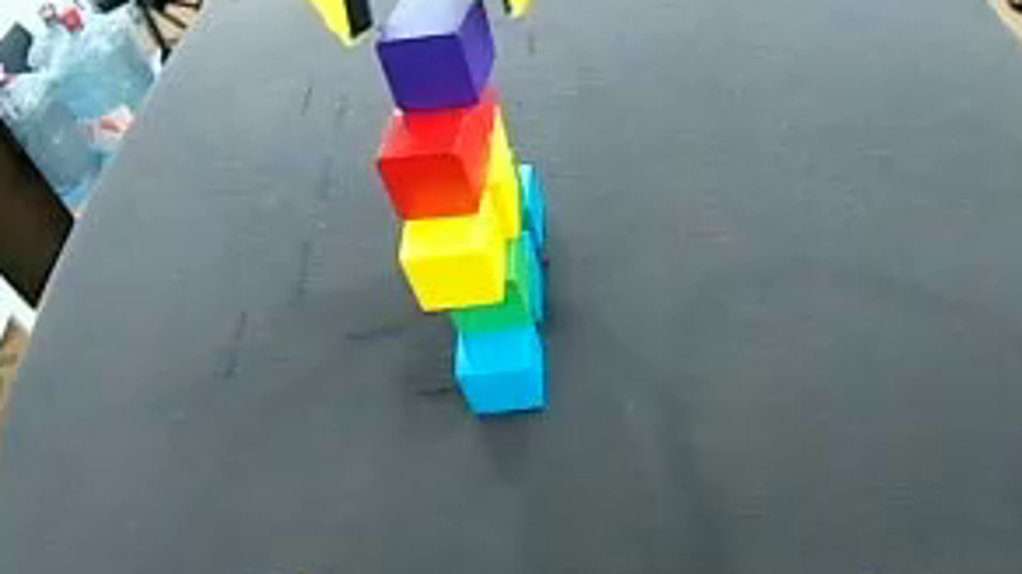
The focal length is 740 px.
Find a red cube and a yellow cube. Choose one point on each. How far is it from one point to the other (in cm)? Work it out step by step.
Red cube: pixel (428, 152), depth ≈ 23.6 cm
Yellow cube: pixel (453, 257), depth ≈ 25.0 cm
Offset across the image ≈ 3.5 cm
Depth offset = 25.0 - 23.6 = 1.4 cm
Total distance = √(offset across the image² + depth offset²) = √(3.5² + 1.4²) = 3.8 cm
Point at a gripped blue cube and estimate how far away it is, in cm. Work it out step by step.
Location: (498, 362)
Opposite edges: (456, 371), (544, 371)
Size in pixels = 544 - 456 = 88 px
Physical size ≈ 3.4 cm
Depth = focal length × physical size / size in pixels = 740 × 3.4 / 88 = 28.6 cm
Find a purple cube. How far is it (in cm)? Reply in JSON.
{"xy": [435, 47], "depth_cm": 22.5}
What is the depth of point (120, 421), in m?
0.336
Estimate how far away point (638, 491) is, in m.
0.283
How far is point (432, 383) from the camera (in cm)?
32.6
